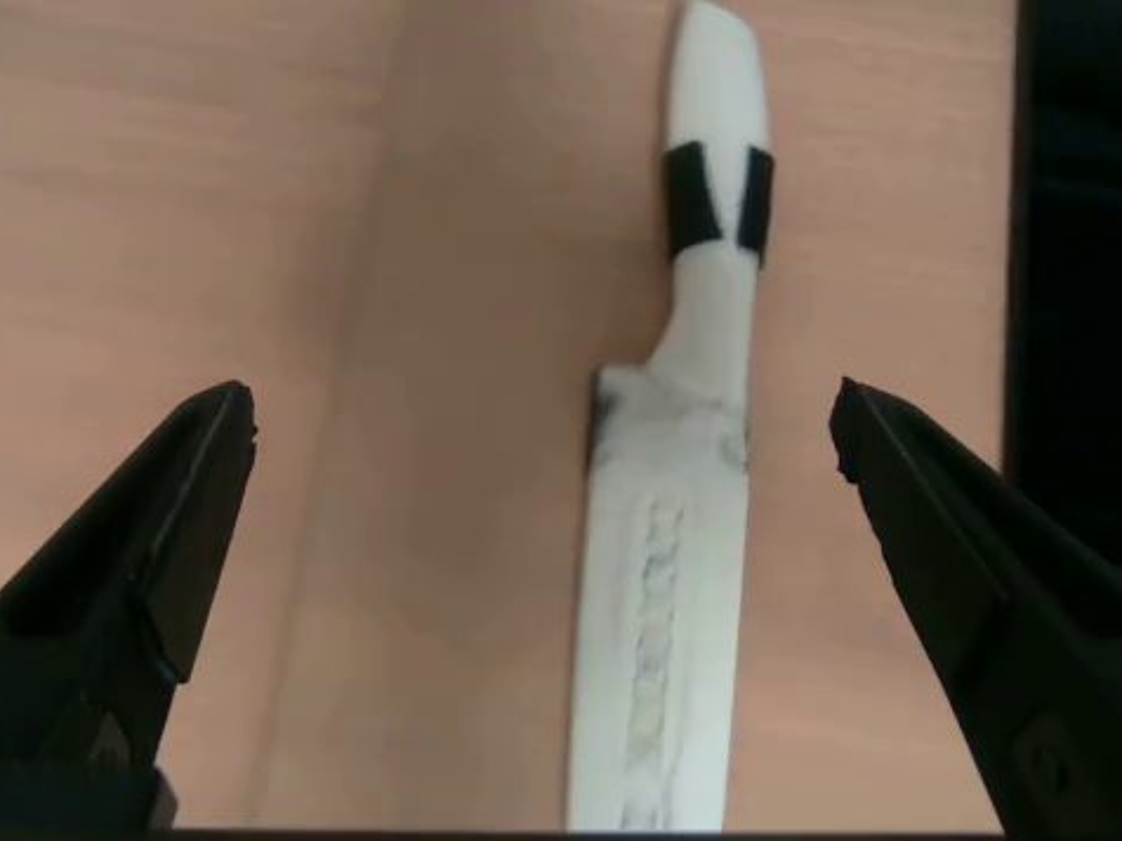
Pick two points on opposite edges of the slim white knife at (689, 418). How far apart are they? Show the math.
Physical size ~ 4.9 cm
Edge pixels: (594, 412), (747, 423)
Apparent size = sqrt((747 - 594)**2 + (423 - 412)**2) = 153 px
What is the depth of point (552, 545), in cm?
23.9
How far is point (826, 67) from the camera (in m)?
0.28
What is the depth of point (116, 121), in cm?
26.3
